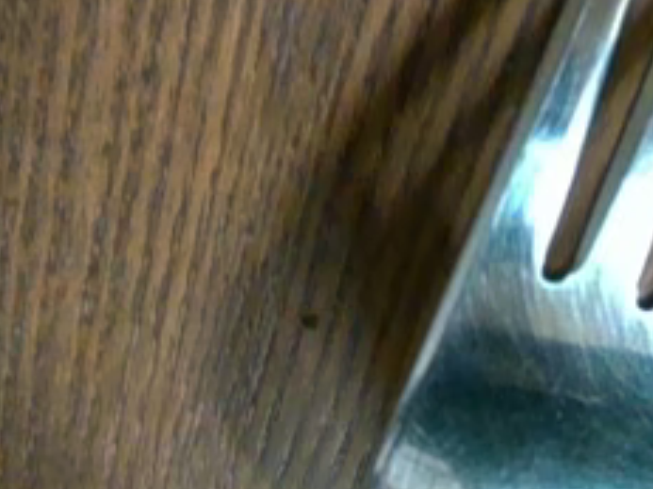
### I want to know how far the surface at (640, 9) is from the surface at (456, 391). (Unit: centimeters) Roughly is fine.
3 centimeters

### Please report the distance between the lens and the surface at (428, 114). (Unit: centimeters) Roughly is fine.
7 centimeters

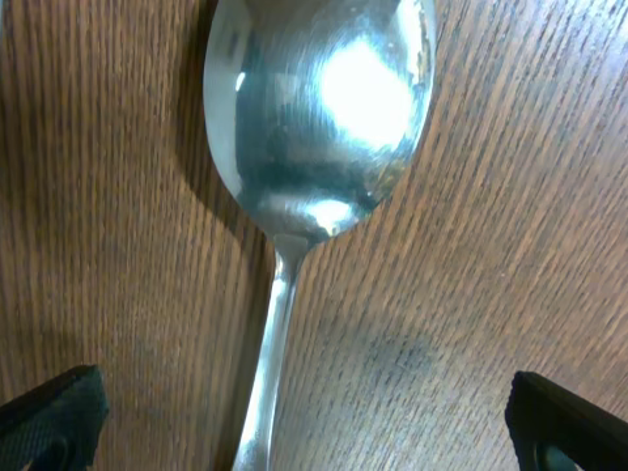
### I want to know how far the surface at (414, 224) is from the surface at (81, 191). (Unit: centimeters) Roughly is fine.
8 centimeters

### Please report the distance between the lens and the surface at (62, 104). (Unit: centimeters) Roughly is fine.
9 centimeters

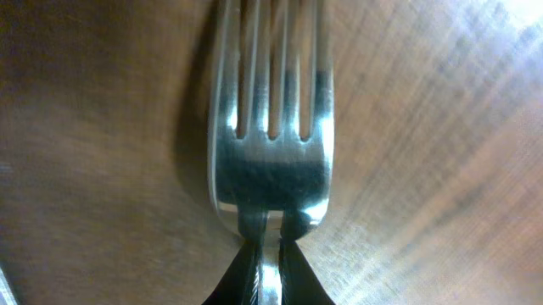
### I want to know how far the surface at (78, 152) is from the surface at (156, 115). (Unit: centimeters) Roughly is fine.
3 centimeters

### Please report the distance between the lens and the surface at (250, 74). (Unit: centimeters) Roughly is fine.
7 centimeters

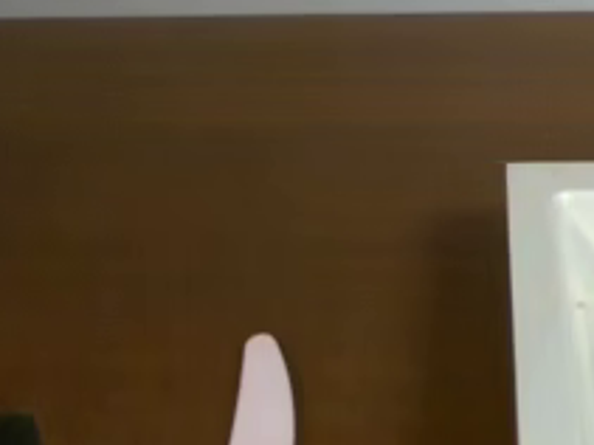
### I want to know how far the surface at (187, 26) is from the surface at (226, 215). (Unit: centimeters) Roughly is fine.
23 centimeters

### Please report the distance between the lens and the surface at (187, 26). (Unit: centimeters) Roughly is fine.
63 centimeters

